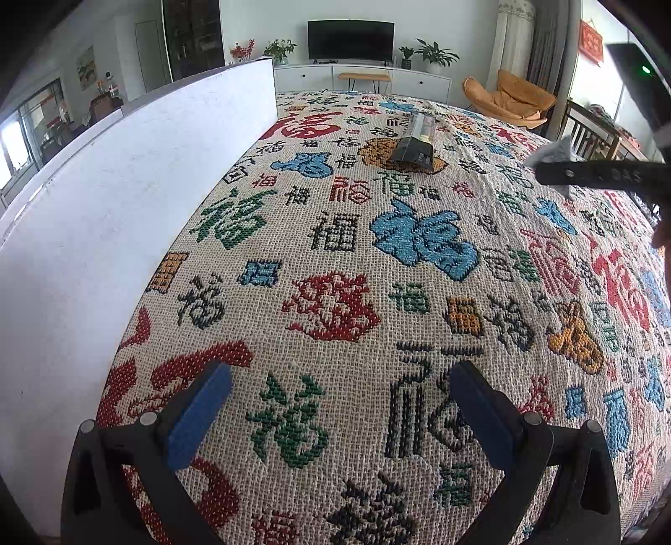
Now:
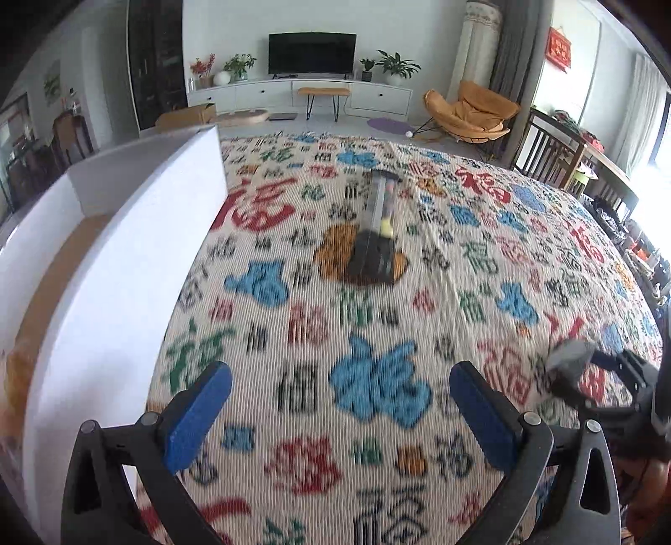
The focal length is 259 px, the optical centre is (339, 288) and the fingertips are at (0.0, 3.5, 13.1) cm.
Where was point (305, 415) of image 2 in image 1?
[341, 252]
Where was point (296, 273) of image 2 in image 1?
[341, 160]
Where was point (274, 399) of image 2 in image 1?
[309, 237]
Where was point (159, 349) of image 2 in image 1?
[194, 211]
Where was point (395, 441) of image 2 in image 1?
[443, 289]
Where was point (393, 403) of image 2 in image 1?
[439, 255]
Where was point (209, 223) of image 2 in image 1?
[258, 136]
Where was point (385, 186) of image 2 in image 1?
[423, 118]
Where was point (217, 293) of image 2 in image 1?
[263, 171]
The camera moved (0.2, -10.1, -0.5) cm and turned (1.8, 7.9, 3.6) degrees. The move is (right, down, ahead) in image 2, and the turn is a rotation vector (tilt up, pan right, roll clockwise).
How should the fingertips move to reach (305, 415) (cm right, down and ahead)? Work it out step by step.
In image 1: (341, 252)
Lens distortion: too large to triangulate
Depth by eye ≈ 15.8 cm
Right of the camera ≈ -2.3 cm
Down from the camera ≈ 8.5 cm
Offset = (right, down, depth) - fingertips = (-2.3, 8.5, 15.8) - (0.0, 3.5, 13.1) = (-2.3, 5.0, 2.7) cm
Would closing now pinch that exact spot? no
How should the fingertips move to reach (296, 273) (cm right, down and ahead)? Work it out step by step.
In image 1: (341, 160)
Lens distortion: too large to triangulate
Depth by eye ≈ 23.3 cm
Right of the camera = (x - centre x) * depth / focal length = (296 - 339) * 23.3 / 259 = -3.9 cm
Down from the camera = (y - centre y) * depth / focal length = (273 - 288) * 23.3 / 259 = -1.3 cm
Offset = (right, down, depth) - fingertips = (-3.9, -1.3, 23.3) - (0.0, 3.5, 13.1) = (-3.9, -4.8, 10.2) cm
Would closing now pinch that exact spot? no
